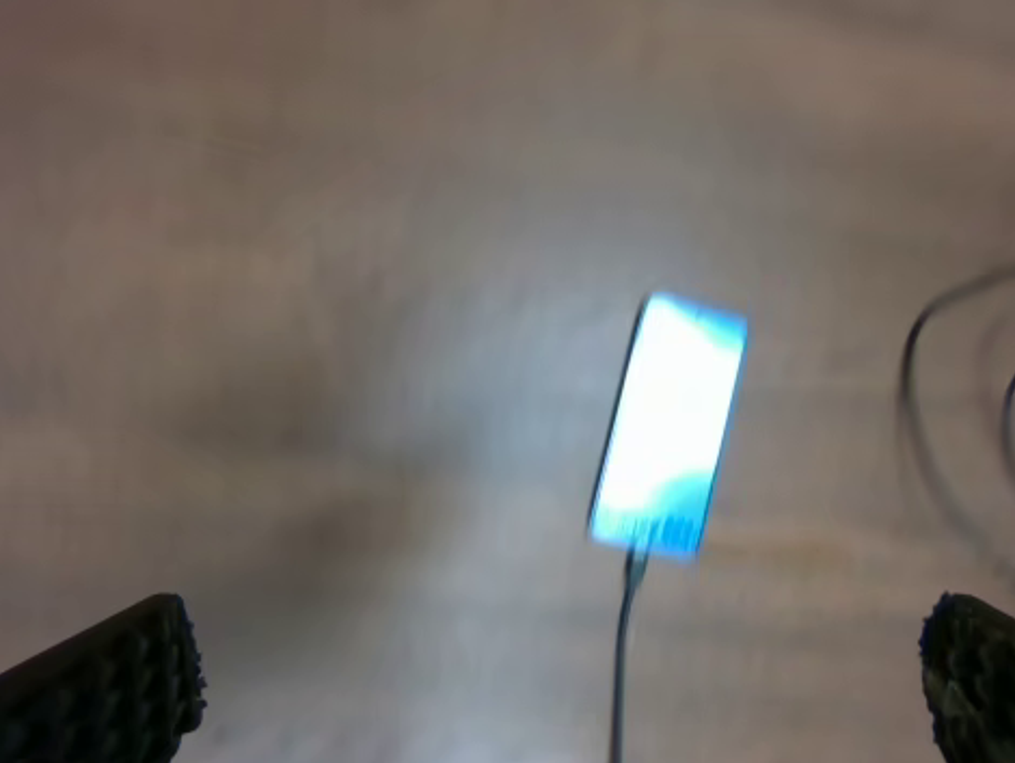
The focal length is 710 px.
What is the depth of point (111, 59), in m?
0.421
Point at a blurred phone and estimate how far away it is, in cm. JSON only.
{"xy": [670, 422], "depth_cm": 46.1}
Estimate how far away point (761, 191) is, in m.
0.491
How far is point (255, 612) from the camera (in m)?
0.418
